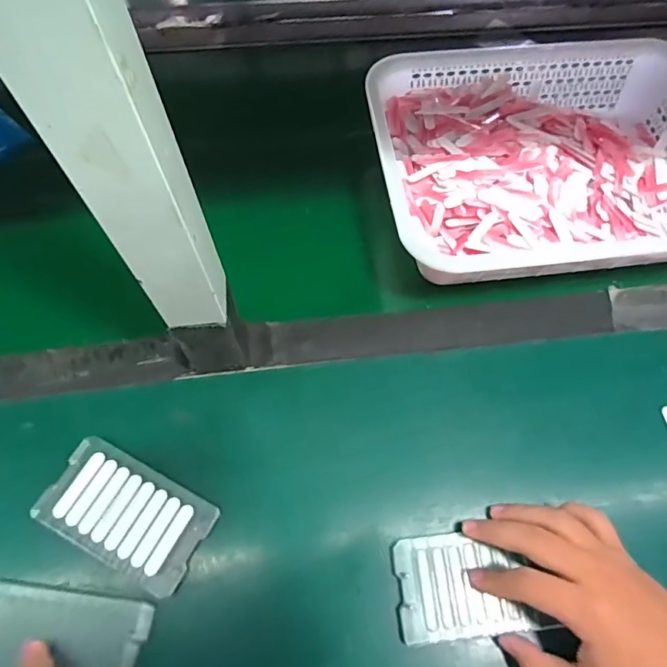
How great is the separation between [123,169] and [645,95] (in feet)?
1.94

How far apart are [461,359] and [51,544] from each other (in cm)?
36.0

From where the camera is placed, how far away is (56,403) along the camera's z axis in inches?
17.27

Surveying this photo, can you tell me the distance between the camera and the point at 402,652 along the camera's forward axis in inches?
13.88

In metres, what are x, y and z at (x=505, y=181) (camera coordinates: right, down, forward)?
(0.161, -0.142, 0.447)

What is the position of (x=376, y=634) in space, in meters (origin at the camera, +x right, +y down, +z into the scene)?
(0.032, 0.212, 0.361)

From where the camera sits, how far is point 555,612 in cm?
31.7

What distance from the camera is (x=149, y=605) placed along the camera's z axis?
0.37 metres

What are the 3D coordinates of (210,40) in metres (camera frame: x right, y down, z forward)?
(-0.158, -0.383, 0.638)

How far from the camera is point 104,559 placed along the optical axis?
37.5 centimetres

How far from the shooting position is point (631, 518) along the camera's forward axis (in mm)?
392

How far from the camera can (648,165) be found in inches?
20.23

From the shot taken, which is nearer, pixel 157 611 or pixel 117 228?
pixel 117 228

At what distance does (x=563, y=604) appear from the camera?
316 mm

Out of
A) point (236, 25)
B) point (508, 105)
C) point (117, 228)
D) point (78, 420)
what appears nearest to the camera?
point (117, 228)

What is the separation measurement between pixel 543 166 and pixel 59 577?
1.727 feet

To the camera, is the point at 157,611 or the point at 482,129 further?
the point at 482,129

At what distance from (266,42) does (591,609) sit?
2.304 ft

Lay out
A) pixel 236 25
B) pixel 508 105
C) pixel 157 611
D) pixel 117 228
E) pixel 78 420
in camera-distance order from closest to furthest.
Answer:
pixel 117 228 → pixel 157 611 → pixel 78 420 → pixel 508 105 → pixel 236 25

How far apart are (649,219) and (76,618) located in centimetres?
59.2

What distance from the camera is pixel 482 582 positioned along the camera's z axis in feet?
1.16

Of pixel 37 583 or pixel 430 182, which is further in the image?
pixel 430 182

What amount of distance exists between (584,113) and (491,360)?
1.136 ft
